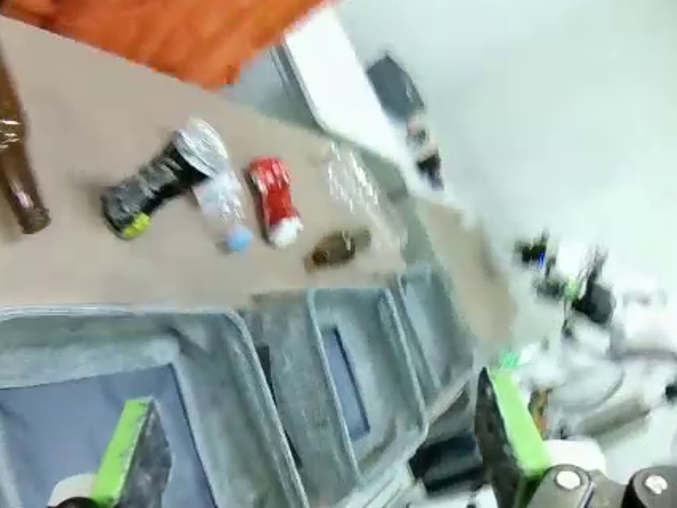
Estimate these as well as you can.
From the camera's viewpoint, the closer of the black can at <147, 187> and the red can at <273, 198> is the black can.
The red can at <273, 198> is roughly 5.4 centimetres across.
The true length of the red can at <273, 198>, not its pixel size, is 13.1 centimetres.
